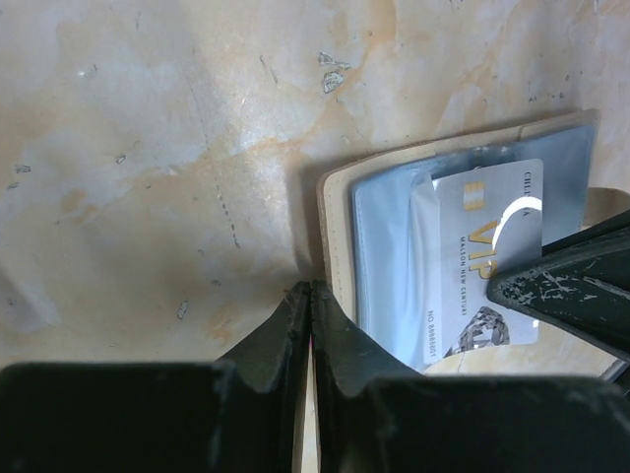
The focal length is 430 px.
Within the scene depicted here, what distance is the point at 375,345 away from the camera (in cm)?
8.9

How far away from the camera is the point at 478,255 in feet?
0.570

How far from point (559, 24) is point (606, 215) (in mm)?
111

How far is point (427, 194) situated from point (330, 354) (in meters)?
0.090

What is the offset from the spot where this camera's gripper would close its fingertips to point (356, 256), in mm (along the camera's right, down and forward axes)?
(17, -12, 0)

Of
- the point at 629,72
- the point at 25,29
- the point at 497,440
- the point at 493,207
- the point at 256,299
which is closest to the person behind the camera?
the point at 497,440

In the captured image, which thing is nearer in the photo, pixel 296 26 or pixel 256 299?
pixel 296 26

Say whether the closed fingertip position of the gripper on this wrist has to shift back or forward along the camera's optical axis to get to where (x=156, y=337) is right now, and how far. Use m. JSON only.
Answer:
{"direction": "back", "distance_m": 0.020}

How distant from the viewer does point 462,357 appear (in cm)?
21.2

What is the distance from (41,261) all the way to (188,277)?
0.039 m

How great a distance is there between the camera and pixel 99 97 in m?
0.102

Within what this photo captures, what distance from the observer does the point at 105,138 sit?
105 mm

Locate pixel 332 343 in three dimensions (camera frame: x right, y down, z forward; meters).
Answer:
(0.004, 0.023, 0.090)

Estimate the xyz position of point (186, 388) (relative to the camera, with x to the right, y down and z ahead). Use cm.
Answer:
(-1.0, 1.2, 3.2)

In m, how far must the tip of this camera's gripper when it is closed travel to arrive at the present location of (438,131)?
0.076

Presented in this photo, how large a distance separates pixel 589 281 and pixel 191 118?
15.3cm

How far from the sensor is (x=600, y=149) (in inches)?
8.36

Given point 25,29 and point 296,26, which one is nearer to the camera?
point 25,29

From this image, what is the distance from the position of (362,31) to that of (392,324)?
0.341 feet

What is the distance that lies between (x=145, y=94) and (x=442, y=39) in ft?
0.328

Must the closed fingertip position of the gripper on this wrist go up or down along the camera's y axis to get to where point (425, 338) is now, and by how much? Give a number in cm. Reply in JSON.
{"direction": "down", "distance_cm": 2.3}

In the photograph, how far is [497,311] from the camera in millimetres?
189

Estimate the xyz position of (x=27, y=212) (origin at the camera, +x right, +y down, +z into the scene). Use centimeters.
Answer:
(-7.1, -0.6, 10.2)

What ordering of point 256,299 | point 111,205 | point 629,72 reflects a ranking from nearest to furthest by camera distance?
point 111,205 → point 256,299 → point 629,72

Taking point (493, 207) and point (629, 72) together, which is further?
point (629, 72)

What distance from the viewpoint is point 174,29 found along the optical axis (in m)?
0.105

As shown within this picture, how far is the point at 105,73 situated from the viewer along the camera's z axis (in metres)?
0.101
